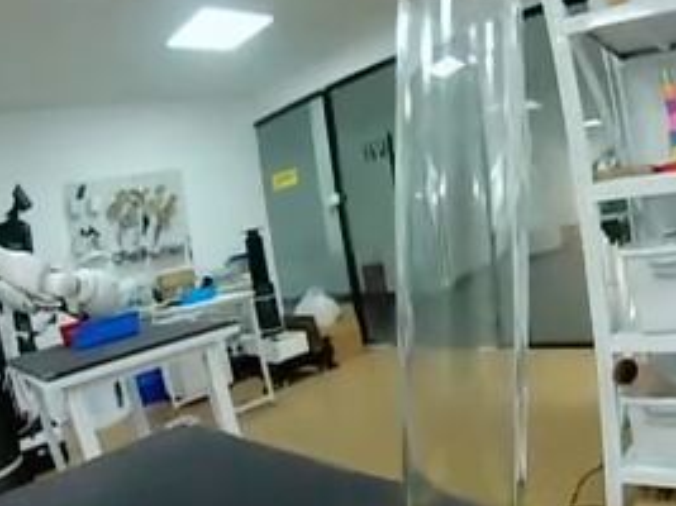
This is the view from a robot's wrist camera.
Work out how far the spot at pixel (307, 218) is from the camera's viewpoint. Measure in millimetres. 4761 mm or so.
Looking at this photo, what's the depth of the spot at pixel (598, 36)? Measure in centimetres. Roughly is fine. Approximately 136 cm.
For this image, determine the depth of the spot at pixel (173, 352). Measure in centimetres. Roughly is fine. Approximately 156 cm.
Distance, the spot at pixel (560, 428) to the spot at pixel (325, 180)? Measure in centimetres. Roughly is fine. 301 cm
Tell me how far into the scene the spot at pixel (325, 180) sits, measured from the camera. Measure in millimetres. Estimated at 4539 mm.
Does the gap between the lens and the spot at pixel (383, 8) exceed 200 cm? Yes
